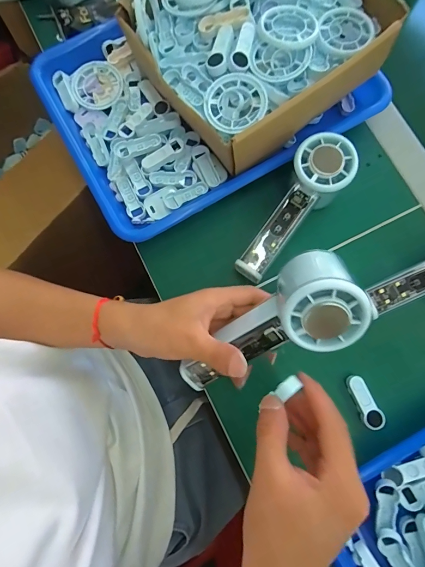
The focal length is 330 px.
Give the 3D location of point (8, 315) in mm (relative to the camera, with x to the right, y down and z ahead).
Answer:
(-177, 28, 287)

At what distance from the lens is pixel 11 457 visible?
0.205m

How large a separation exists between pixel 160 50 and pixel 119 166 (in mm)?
119

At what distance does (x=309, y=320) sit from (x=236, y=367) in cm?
6.1

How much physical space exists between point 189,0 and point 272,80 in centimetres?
11.4

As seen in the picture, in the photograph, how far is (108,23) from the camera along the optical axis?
376 millimetres

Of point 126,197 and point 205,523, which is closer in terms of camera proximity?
point 126,197

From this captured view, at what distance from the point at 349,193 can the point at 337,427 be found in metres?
0.275

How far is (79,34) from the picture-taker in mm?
376

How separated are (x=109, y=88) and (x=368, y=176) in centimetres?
31.4

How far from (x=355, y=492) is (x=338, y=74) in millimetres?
315

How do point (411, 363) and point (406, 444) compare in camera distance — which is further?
point (411, 363)

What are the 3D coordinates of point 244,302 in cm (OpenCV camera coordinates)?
(2.7, 1.7, 28.3)

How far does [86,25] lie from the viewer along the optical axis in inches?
14.83

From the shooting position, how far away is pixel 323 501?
187 mm

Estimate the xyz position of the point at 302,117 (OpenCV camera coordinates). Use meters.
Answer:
(0.087, -0.159, 0.317)

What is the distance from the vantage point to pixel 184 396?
405 mm

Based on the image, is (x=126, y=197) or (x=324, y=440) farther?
(x=126, y=197)

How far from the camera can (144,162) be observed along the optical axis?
35.8 cm

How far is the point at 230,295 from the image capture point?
275 millimetres

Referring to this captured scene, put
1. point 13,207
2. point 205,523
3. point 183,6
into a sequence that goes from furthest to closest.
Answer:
point 13,207 → point 205,523 → point 183,6

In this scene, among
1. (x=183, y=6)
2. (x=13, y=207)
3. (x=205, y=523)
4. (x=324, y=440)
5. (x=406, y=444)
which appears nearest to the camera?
(x=324, y=440)

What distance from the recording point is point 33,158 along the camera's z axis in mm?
634
